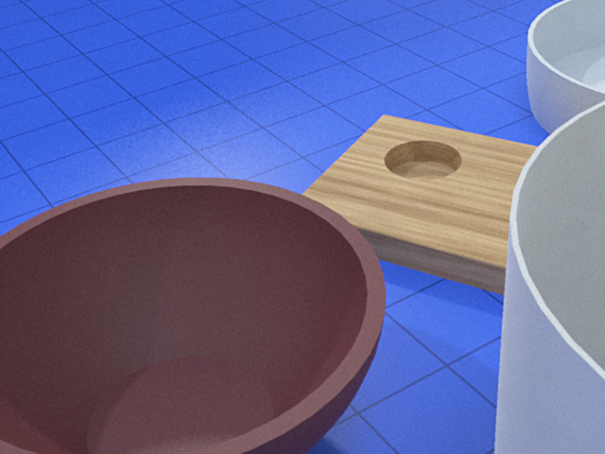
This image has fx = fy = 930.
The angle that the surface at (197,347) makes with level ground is 45 deg.
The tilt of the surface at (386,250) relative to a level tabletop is 90 deg.
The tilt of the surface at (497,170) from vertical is 90 deg.
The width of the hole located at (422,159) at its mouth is 30 mm.
